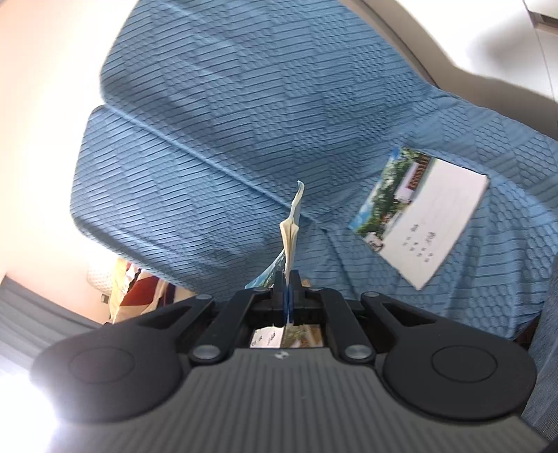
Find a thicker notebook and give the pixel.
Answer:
(291, 229)

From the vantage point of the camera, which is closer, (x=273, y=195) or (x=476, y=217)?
(x=476, y=217)

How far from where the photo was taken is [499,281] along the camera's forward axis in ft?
0.677

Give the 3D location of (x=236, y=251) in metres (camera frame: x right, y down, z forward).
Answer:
(-0.104, 0.073, 0.568)

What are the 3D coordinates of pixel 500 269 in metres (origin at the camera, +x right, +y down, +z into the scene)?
(0.243, 0.057, 0.210)

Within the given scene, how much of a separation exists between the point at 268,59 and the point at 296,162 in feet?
0.592

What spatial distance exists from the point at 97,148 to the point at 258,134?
1.071 feet

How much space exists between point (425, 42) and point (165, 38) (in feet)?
1.480

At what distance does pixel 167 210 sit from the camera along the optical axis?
0.494m

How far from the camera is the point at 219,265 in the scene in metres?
0.576

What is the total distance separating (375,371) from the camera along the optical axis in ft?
0.166

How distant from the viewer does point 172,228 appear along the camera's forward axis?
519mm

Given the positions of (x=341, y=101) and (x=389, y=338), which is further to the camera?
(x=341, y=101)

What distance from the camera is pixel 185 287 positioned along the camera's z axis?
60.4 centimetres

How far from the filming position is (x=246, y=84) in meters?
0.358

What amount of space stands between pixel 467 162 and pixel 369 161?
0.619ft

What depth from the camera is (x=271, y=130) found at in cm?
40.1

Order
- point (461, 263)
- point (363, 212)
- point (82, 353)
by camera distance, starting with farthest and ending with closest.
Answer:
point (363, 212)
point (461, 263)
point (82, 353)
